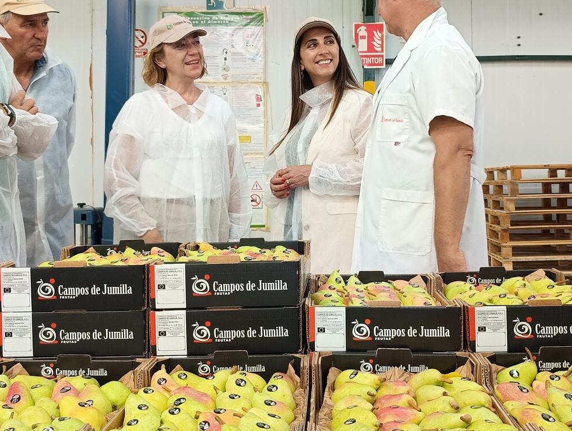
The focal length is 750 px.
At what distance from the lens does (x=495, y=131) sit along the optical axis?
8.60 meters

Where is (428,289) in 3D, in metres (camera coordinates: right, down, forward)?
(0.48, 0.25, 2.51)

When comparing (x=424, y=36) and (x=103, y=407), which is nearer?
(x=103, y=407)

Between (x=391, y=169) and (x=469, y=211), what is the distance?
0.38 m

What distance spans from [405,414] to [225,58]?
23.9ft

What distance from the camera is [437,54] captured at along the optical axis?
117 inches

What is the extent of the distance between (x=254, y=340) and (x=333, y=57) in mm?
2436

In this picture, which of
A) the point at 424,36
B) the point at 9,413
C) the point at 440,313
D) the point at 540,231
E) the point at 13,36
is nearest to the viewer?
the point at 9,413

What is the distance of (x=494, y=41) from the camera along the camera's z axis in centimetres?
850

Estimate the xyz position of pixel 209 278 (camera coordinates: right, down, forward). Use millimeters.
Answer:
(-223, 182, 2207)

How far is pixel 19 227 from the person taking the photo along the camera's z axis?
3.22 meters

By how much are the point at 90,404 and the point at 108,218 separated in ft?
18.2

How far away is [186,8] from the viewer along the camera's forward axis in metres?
8.54

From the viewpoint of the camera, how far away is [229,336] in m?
2.19

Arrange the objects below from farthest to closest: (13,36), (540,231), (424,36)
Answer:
(540,231) → (13,36) → (424,36)

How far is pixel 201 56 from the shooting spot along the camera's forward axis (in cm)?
434

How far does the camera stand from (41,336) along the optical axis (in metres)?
2.20

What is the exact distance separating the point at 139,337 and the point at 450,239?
4.41 feet

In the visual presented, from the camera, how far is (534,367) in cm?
196

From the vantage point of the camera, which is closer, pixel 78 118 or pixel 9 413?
pixel 9 413

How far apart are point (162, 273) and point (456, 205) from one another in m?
1.28

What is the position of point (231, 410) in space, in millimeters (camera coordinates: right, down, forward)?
(-121, 438, 1725)

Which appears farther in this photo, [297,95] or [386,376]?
[297,95]
